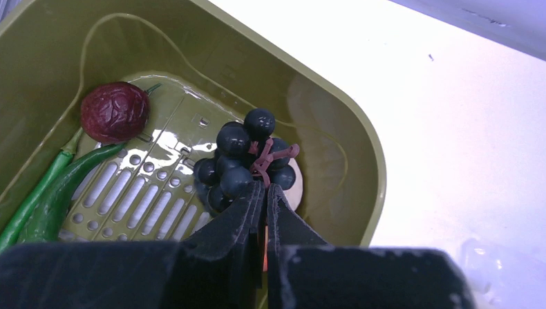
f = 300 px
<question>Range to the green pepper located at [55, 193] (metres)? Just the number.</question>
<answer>0.279</answer>
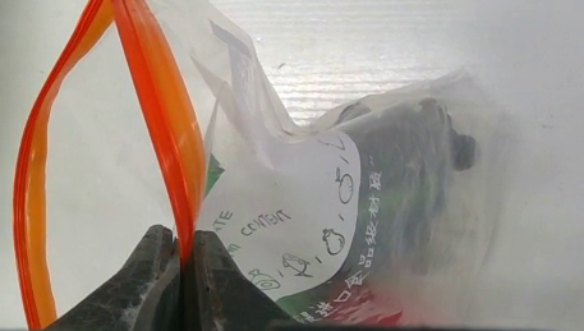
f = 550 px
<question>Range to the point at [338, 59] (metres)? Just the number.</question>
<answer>0.358</answer>
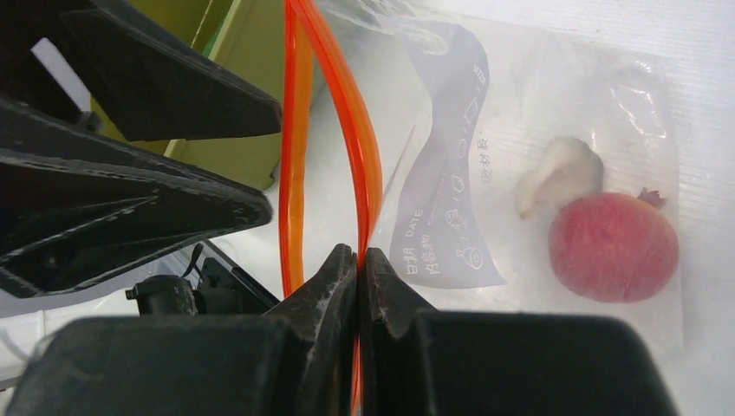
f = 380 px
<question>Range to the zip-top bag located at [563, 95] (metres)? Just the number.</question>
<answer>0.310</answer>
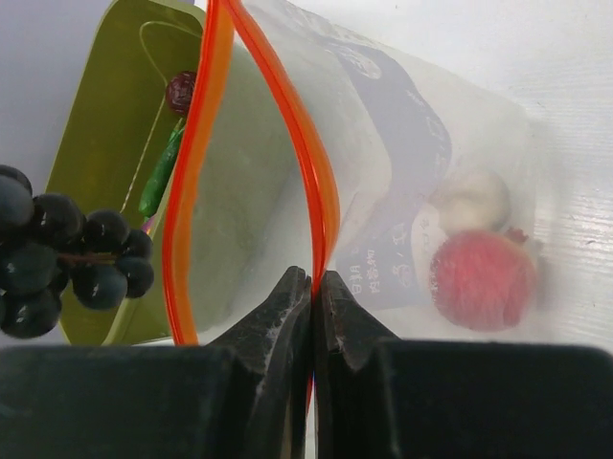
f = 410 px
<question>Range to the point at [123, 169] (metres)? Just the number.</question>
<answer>0.611</answer>
